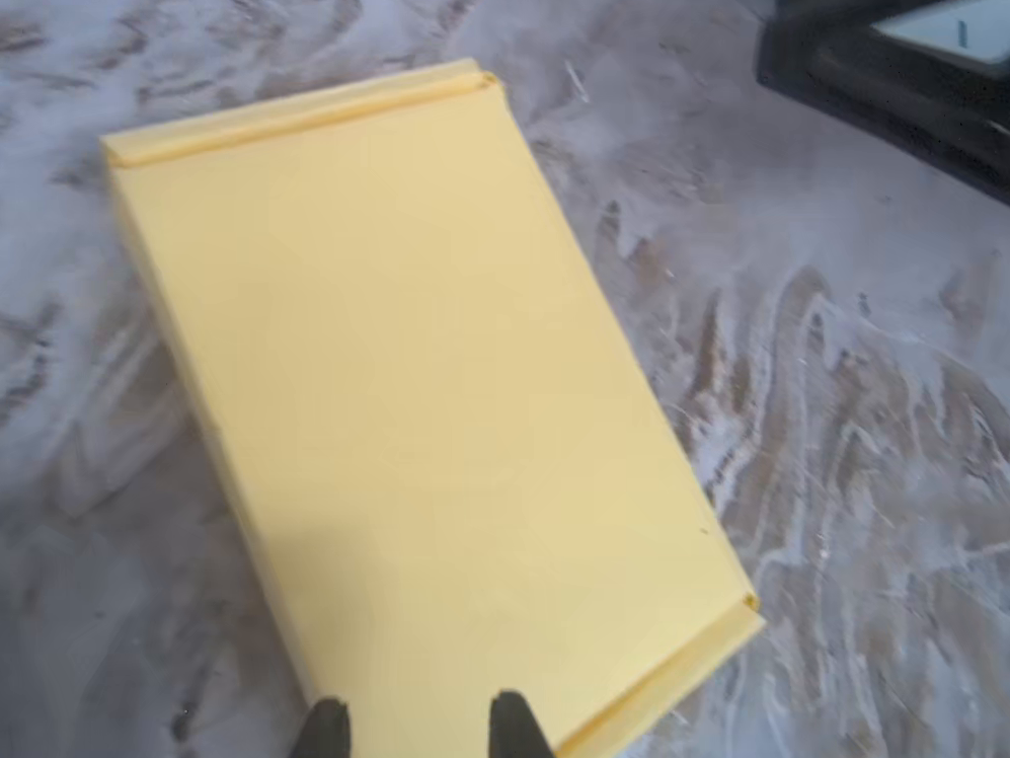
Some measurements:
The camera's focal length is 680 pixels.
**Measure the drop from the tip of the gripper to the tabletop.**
about 0.081 m

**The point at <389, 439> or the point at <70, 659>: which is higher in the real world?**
the point at <389, 439>

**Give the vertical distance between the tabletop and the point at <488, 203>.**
about 0.043 m

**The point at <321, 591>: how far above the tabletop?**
about 0.043 m

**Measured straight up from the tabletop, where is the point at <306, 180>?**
about 0.043 m

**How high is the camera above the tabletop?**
about 0.181 m

